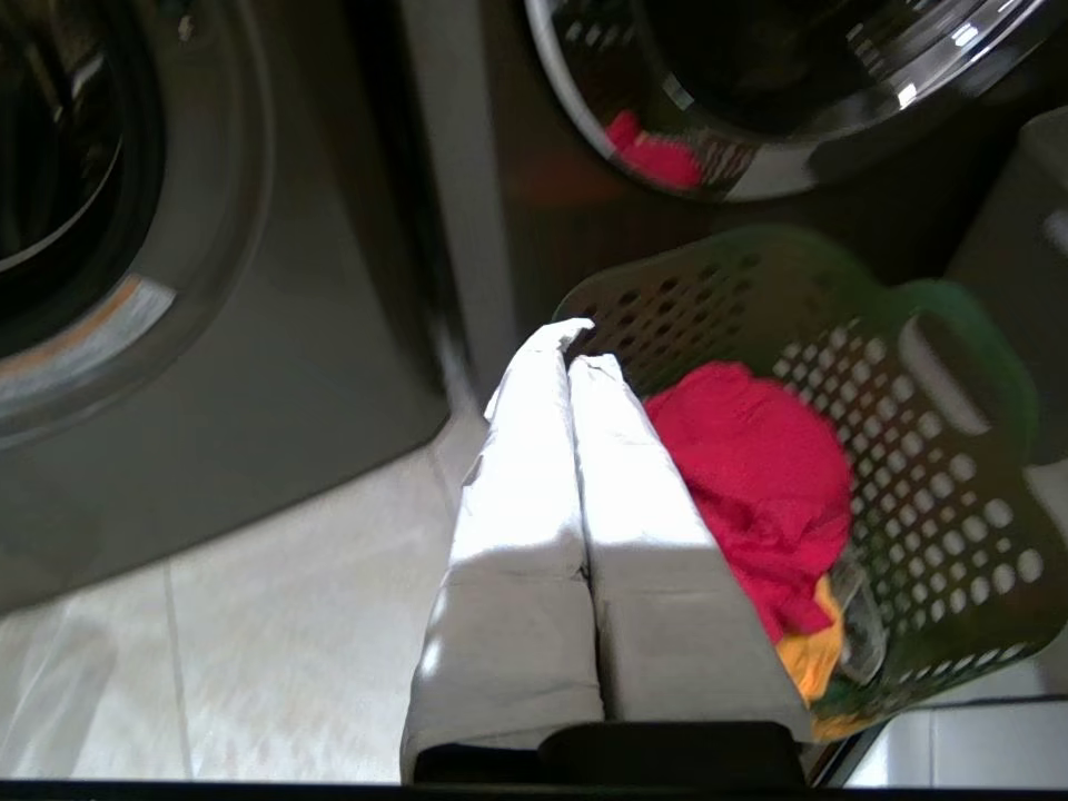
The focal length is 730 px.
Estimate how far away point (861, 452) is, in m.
0.649
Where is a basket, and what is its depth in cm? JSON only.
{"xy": [899, 446], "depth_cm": 59.8}
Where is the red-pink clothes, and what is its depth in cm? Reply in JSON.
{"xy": [753, 467], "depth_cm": 65.9}
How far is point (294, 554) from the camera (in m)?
0.830
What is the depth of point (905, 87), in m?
0.610
